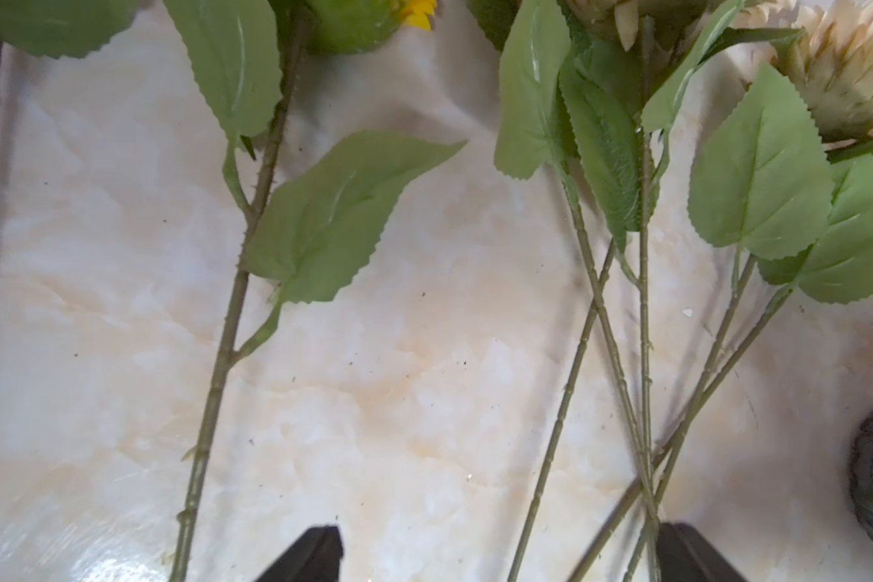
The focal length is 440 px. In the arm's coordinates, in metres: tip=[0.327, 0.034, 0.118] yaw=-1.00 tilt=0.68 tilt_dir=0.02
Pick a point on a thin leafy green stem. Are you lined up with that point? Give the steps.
Thin leafy green stem: at (592, 314)
Going straight down, the gripper lands at: (401, 444)
Gap right in the image ≈ 0.098 m
Gap up in the image ≈ 0.057 m
Image right, in the arm's axes = (cos(yaw), sin(yaw)) = (cos(-1.00), sin(-1.00)) = (0.540, -0.841)
Image up, in the arm's axes = (-sin(yaw), cos(yaw)) = (0.841, 0.540)
Move = gap right × image right + gap up × image up = 0.098 × (0.540, -0.841) + 0.057 × (0.841, 0.540) = (0.101, -0.052) m
Target = tip + move = (0.327, 0.034) + (0.101, -0.052) = (0.428, -0.018) m
Distance to move = √(0.101² + (-0.052)²) = 0.114 m
Lined up (within 0.02 m)? 0.114 ≥ 0.02, so no
